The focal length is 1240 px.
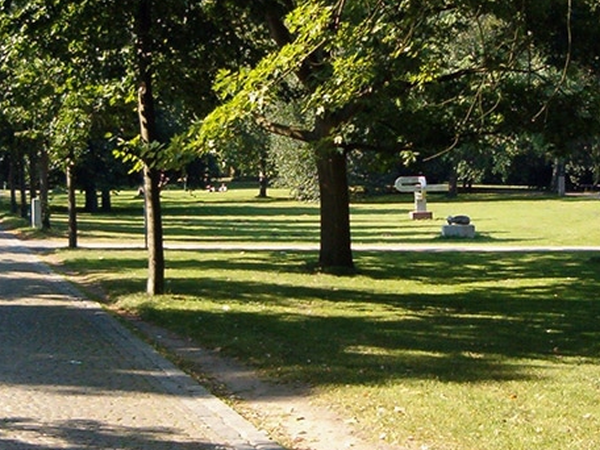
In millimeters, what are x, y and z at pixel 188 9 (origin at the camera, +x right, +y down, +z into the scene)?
(-1698, -3285, 18760)

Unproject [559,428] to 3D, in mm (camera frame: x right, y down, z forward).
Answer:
(1933, 1509, 9283)

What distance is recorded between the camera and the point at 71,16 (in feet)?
60.6

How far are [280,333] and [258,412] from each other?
190 inches

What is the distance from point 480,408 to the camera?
33.4ft

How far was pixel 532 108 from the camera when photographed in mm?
19415

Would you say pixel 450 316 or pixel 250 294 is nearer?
pixel 450 316

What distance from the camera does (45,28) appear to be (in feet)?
61.4

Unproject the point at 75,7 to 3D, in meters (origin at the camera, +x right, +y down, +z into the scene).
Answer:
(-3.36, -3.26, 18.37)

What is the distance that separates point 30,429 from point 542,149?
44.9 ft

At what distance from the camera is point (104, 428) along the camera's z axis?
9693 mm

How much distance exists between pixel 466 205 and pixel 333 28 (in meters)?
56.6

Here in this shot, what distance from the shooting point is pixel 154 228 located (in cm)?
2028

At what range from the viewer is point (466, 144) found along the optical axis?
62.8 feet

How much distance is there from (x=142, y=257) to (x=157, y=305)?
36.7 feet

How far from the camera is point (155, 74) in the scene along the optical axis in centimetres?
1897

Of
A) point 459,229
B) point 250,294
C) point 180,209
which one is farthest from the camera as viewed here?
point 180,209

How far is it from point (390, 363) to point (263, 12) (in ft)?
31.2

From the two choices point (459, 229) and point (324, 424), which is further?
point (459, 229)

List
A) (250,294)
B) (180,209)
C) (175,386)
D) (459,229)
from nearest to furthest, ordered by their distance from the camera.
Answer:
1. (175,386)
2. (250,294)
3. (459,229)
4. (180,209)

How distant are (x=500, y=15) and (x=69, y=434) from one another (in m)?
7.72

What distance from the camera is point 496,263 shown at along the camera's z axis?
27669 millimetres

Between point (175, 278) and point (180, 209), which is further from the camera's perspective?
point (180, 209)
